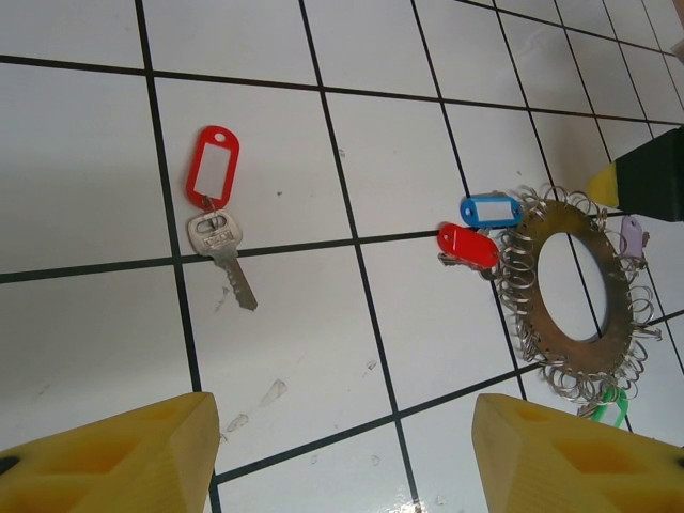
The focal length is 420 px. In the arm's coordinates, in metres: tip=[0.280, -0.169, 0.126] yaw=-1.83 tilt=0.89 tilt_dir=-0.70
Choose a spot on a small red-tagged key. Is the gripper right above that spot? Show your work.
Small red-tagged key: at (467, 244)
Where the gripper would land: (223, 404)
Offset right in the image ≈ 0.149 m
Offset up in the image ≈ 0.101 m
Image right, in the arm's axes = (cos(yaw), sin(yaw)) = (cos(-1.83), sin(-1.83)) = (-0.256, -0.967)
Image up, in the arm's axes = (-sin(yaw), cos(yaw)) = (0.967, -0.256)
Move = offset right · image right + offset up · image up = 0.149 · (-0.256, -0.967) + 0.101 · (0.967, -0.256) = (0.060, -0.170) m
Goal = tip + move = (0.280, -0.169) + (0.060, -0.170) = (0.340, -0.339) m
Length of the move = √(0.060² + (-0.170)²) = 0.180 m
Lined up (within 0.02 m)? 0.180 ≥ 0.02, so no
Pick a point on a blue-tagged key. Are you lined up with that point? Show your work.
Blue-tagged key: at (491, 208)
Where the gripper would land: (223, 404)
Offset right in the image ≈ 0.175 m
Offset up in the image ≈ 0.131 m
Image right, in the arm's axes = (cos(yaw), sin(yaw)) = (cos(-1.83), sin(-1.83)) = (-0.256, -0.967)
Image up, in the arm's axes = (-sin(yaw), cos(yaw)) = (0.967, -0.256)
Move = offset right · image right + offset up · image up = 0.175 · (-0.256, -0.967) + 0.131 · (0.967, -0.256) = (0.082, -0.203) m
Goal = tip + move = (0.280, -0.169) + (0.082, -0.203) = (0.362, -0.372) m
Length of the move = √(0.082² + (-0.203)²) = 0.219 m
Lined up (within 0.02 m)? 0.219 ≥ 0.02, so no
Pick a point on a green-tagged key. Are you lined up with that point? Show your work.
Green-tagged key: at (609, 404)
Where the gripper would land: (223, 404)
Offset right in the image ≈ 0.281 m
Offset up in the image ≈ -0.002 m
Image right, in the arm's axes = (cos(yaw), sin(yaw)) = (cos(-1.83), sin(-1.83)) = (-0.256, -0.967)
Image up, in the arm's axes = (-sin(yaw), cos(yaw)) = (0.967, -0.256)
Move = offset right · image right + offset up · image up = 0.281 · (-0.256, -0.967) + (-0.002) · (0.967, -0.256) = (-0.074, -0.271) m
Goal = tip + move = (0.280, -0.169) + (-0.074, -0.271) = (0.206, -0.440) m
Length of the move = √((-0.074)² + (-0.271)²) = 0.281 m
Lined up (within 0.02 m)? 0.281 ≥ 0.02, so no
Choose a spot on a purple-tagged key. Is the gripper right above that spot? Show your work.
Purple-tagged key: at (633, 236)
Where the gripper would land: (223, 404)
Offset right in the image ≈ 0.356 m
Offset up in the image ≈ 0.143 m
Image right, in the arm's axes = (cos(yaw), sin(yaw)) = (cos(-1.83), sin(-1.83)) = (-0.256, -0.967)
Image up, in the arm's axes = (-sin(yaw), cos(yaw)) = (0.967, -0.256)
Move = offset right · image right + offset up · image up = 0.356 · (-0.256, -0.967) + 0.143 · (0.967, -0.256) = (0.047, -0.381) m
Goal = tip + move = (0.280, -0.169) + (0.047, -0.381) = (0.327, -0.550) m
Length of the move = √(0.047² + (-0.381)²) = 0.384 m
Lined up (within 0.02 m)? 0.384 ≥ 0.02, so no
